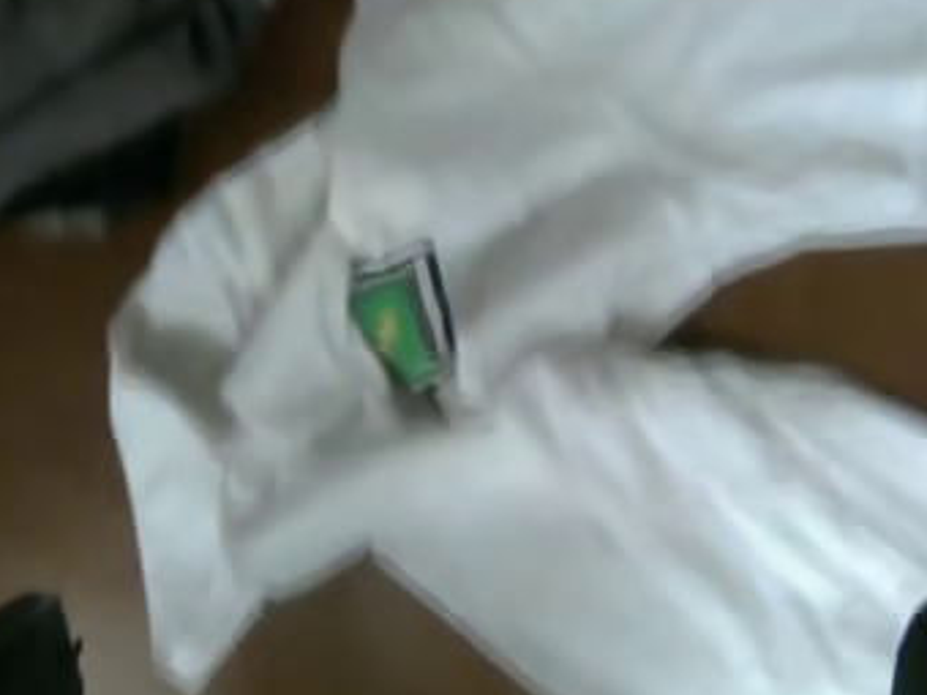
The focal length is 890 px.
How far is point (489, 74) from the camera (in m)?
0.47
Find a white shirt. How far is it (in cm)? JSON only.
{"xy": [631, 374], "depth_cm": 38.8}
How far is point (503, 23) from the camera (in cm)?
47.6
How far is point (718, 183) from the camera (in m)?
0.43
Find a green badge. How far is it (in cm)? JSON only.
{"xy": [404, 306], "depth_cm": 45.1}
